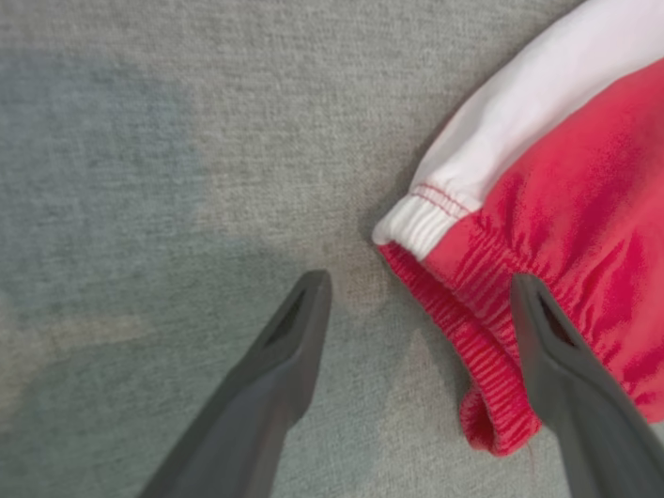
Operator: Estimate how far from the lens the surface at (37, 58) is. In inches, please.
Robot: 3.7 inches
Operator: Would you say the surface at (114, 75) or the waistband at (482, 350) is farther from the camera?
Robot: the waistband at (482, 350)
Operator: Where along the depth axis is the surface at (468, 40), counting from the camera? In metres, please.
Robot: 0.134 metres
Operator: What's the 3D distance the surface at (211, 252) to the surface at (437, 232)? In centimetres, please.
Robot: 5.5 centimetres
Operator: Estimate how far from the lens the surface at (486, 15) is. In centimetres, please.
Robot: 13.5 centimetres
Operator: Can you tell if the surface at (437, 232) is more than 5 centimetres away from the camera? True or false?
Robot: true
